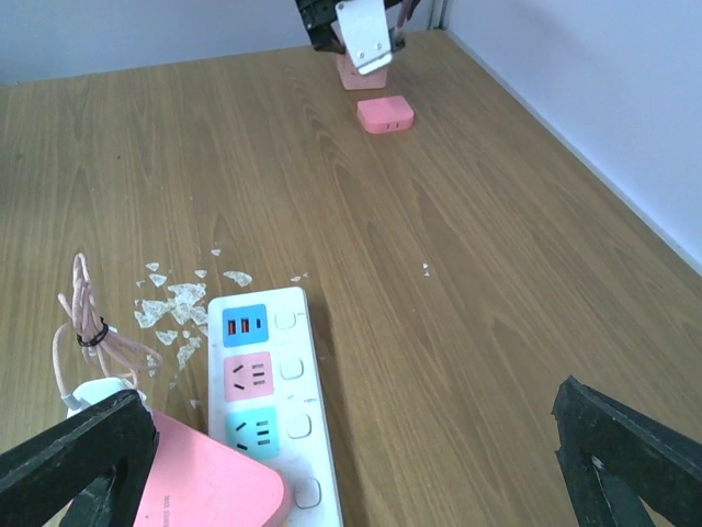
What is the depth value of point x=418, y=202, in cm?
46.8
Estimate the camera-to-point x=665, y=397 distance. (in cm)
34.3
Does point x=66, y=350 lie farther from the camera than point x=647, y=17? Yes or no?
no
